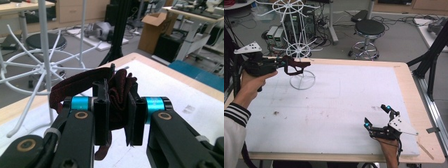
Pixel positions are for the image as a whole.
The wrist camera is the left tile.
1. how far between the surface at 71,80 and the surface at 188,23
470.1 centimeters.
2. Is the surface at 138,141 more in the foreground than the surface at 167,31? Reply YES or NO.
YES.
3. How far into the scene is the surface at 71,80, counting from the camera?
13.3 centimeters.
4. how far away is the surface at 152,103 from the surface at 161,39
234.4 centimeters.
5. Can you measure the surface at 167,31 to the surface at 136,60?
200.5 centimeters.
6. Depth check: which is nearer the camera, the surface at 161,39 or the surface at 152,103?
The surface at 152,103.
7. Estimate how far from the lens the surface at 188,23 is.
409.4 centimeters.
